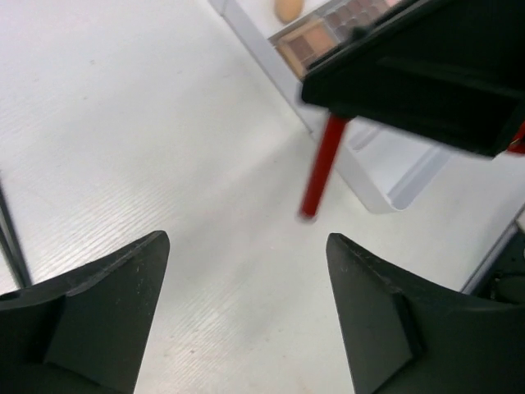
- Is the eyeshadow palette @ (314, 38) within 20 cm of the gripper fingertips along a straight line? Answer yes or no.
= No
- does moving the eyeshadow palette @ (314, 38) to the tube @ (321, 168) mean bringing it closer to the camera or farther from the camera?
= closer
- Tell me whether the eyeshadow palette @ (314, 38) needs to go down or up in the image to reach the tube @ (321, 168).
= down
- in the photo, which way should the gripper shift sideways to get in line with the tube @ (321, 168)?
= right
